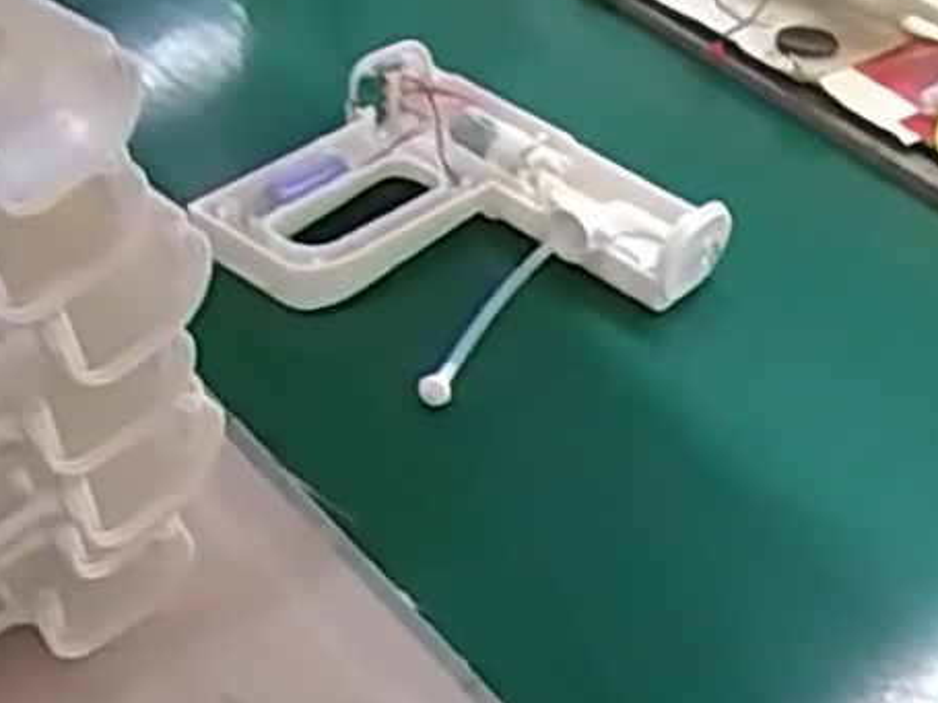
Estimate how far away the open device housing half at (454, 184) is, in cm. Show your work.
Edge pixels: (352, 69), (685, 297)
Physical size ~ 20.0 cm
Size in the image = sqrt((685 - 352)**2 + (297 - 69)**2) = 404 px
Focal length ~ 1470 px
Depth = focal length * physical size / size in the image = 1470 * 20.0 / 404 = 72.8 cm
